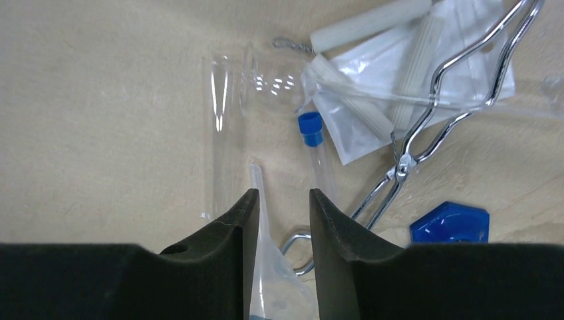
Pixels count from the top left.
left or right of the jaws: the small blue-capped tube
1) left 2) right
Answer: 2
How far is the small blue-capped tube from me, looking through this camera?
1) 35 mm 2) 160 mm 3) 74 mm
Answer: 2
